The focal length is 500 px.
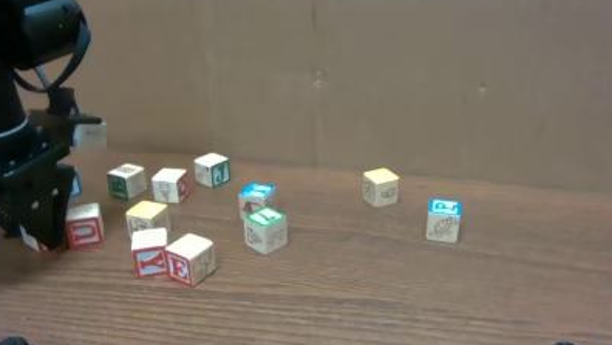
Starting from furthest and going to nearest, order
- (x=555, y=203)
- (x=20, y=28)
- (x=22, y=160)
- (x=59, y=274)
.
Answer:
(x=555, y=203) > (x=59, y=274) > (x=22, y=160) > (x=20, y=28)

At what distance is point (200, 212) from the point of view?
1.771ft

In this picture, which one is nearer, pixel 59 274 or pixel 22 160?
pixel 22 160

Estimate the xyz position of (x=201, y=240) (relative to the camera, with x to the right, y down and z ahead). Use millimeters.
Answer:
(-91, 59, 433)

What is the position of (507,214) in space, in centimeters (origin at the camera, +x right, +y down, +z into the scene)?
(21.2, 4.4, 52.8)

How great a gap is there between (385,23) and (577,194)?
11.36 inches

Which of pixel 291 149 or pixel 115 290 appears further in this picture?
pixel 291 149

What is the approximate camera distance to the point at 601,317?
37.7cm

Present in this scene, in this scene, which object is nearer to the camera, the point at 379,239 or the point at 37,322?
the point at 37,322

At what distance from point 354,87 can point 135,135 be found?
0.331 m

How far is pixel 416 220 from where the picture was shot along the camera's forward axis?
1.698 feet

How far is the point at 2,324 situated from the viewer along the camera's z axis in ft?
1.254

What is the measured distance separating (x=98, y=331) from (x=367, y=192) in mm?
302

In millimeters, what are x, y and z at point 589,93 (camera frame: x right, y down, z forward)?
(299, -83, 530)

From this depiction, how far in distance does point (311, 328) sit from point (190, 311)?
0.097m

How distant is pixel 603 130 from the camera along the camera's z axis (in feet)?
1.773

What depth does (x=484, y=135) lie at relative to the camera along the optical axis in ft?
1.889

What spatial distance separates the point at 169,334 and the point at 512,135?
422 millimetres

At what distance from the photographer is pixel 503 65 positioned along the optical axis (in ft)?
1.777

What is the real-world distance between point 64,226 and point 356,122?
34.2cm

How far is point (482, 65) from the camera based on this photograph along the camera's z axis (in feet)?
1.794

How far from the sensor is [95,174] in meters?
0.644

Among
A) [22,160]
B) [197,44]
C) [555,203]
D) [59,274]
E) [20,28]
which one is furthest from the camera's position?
[197,44]
